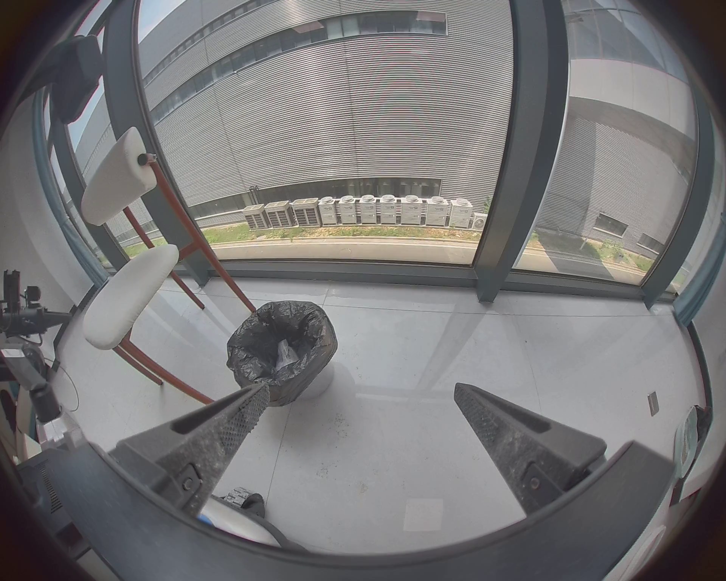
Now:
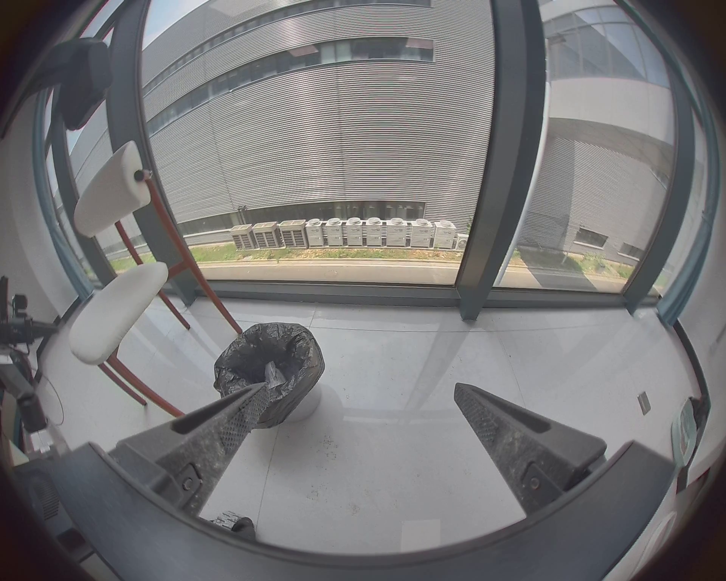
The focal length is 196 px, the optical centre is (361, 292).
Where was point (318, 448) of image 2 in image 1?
[329, 425]
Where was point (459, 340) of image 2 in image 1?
[474, 322]
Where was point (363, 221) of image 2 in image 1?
[377, 199]
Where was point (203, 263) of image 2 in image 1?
[217, 244]
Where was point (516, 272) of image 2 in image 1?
[534, 255]
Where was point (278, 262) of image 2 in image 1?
[292, 241]
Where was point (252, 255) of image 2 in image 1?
[265, 234]
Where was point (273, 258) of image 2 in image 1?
[286, 237]
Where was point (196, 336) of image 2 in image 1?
[211, 315]
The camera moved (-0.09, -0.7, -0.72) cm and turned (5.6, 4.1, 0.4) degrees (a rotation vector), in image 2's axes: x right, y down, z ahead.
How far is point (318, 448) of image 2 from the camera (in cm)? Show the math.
Match in image 1: (329, 425)
Lens distortion: too large to triangulate
Estimated depth ≈ 45.3 cm
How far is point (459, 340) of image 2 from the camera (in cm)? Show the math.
Match in image 1: (474, 322)
Lens distortion: too large to triangulate
Estimated depth ≈ 70.5 cm
